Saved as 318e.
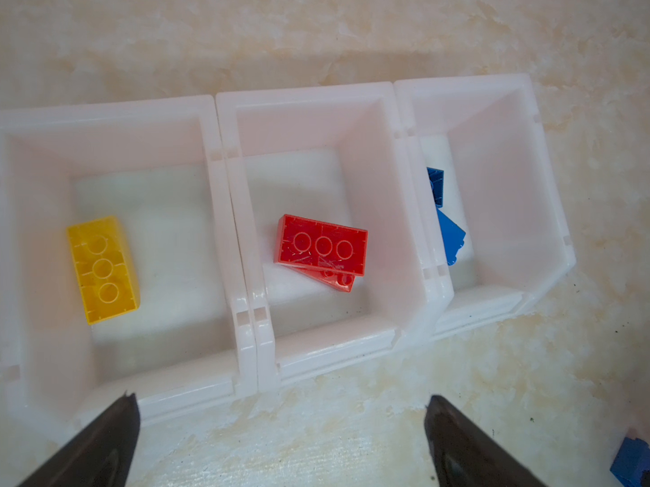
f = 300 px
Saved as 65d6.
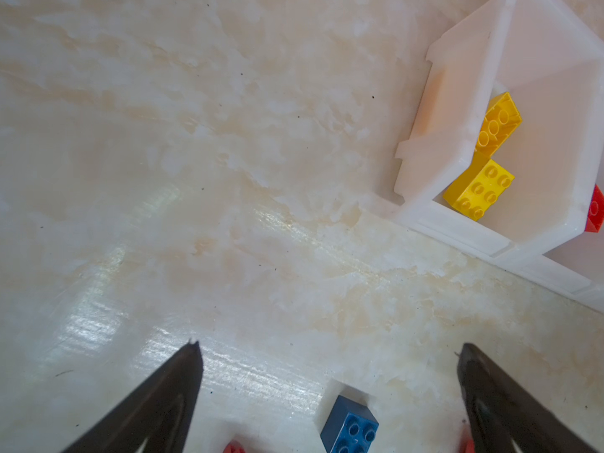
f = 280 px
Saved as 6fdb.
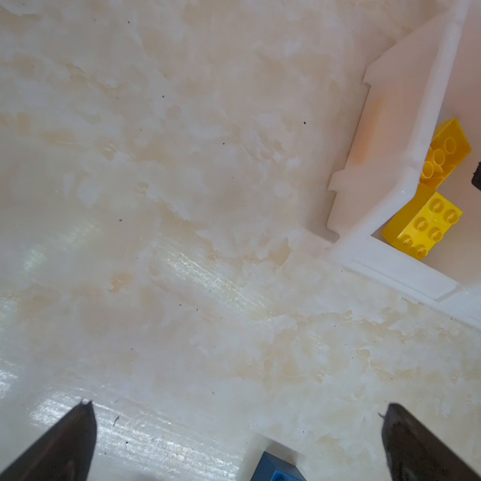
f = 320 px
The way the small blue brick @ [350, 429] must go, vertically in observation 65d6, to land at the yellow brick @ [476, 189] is up.
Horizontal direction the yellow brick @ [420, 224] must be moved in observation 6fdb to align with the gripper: left.
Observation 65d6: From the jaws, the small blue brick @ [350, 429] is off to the right as seen in the photo.
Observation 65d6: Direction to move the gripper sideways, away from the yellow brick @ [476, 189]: left.
